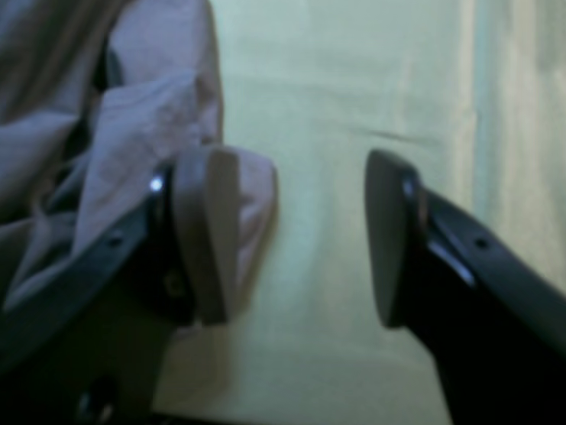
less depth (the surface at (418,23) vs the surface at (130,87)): surface at (130,87)
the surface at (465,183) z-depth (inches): 10.0
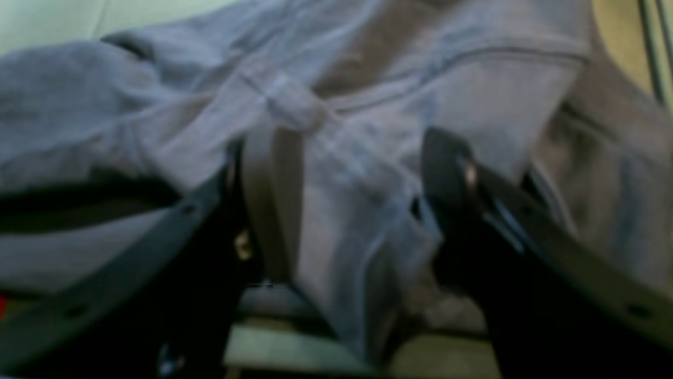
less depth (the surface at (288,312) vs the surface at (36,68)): surface at (288,312)
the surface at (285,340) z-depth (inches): 6.4
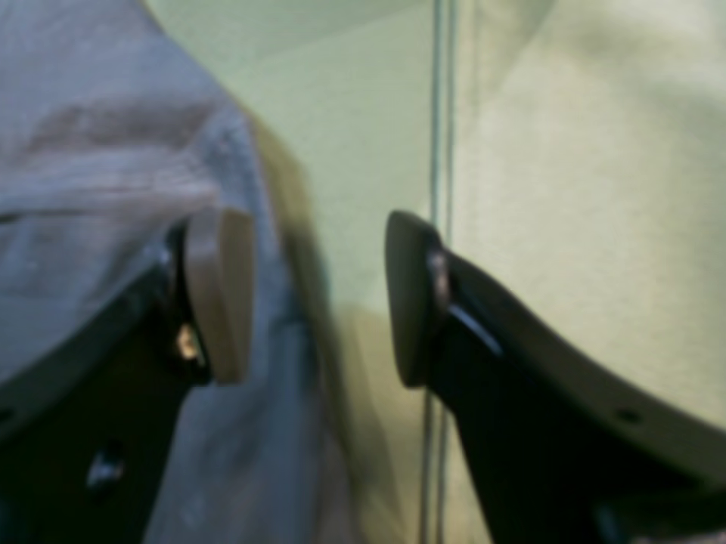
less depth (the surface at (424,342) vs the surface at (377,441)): surface at (424,342)
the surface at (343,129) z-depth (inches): 6.8
